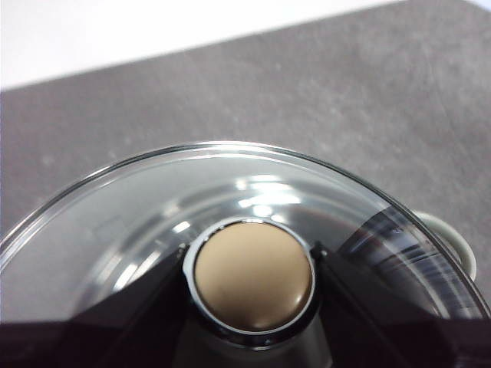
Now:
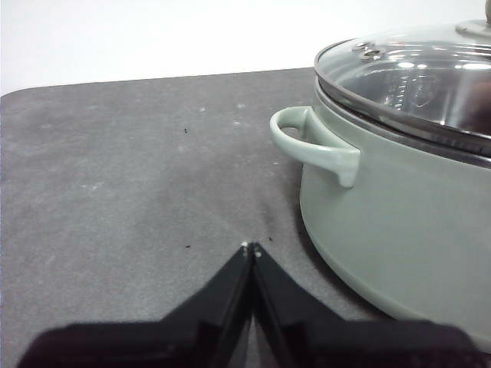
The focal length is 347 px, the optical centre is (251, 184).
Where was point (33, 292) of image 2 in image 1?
out of view
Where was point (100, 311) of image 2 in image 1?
out of view
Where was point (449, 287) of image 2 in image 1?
out of view
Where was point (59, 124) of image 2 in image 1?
out of view
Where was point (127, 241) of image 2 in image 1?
out of view
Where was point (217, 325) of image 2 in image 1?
on the gripper
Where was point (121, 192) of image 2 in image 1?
out of view
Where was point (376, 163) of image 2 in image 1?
out of view
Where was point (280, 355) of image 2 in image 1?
on the gripper
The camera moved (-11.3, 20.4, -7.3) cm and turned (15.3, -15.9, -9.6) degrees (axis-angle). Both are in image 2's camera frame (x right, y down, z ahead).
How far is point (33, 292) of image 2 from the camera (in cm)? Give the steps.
Same point in image 1: out of view, so can't triangulate
Depth ≈ 26.9 cm
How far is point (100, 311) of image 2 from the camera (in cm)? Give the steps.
Same point in image 1: out of view, so can't triangulate
Depth ≈ 25.3 cm
